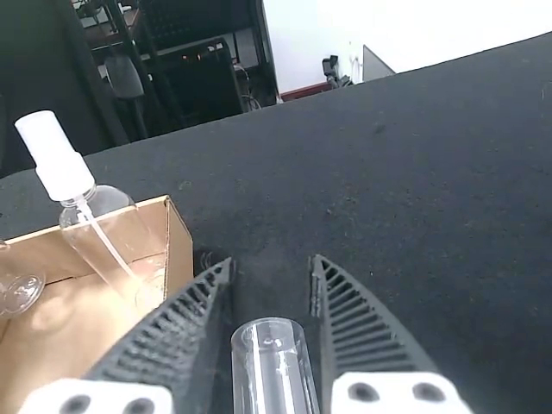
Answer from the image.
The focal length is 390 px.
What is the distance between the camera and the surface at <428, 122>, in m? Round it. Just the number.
0.35
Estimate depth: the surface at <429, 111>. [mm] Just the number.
358
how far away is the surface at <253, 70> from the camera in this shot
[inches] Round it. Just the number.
50
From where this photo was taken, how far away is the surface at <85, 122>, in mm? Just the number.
715
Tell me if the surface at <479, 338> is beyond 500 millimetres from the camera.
Nope
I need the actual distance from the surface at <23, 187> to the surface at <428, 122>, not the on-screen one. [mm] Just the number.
407
